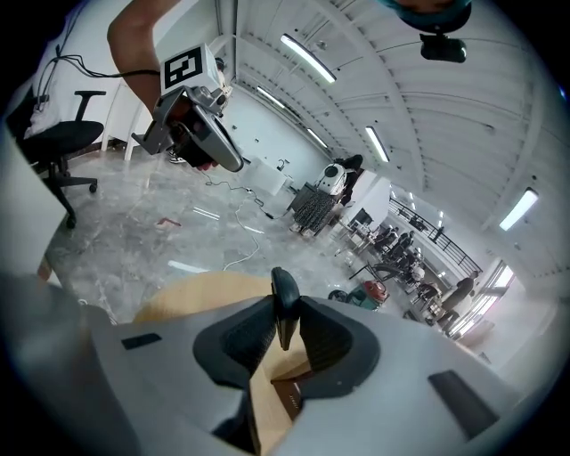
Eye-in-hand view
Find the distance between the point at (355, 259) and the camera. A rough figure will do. roughly 3.2 meters
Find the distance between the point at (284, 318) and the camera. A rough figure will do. roughly 0.1 meters
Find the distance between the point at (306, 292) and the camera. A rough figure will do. roughly 1.2 meters
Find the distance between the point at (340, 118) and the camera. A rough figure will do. roughly 2.9 meters
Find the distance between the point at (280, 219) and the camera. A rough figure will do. roughly 2.2 meters
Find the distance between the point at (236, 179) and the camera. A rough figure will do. roughly 2.5 meters
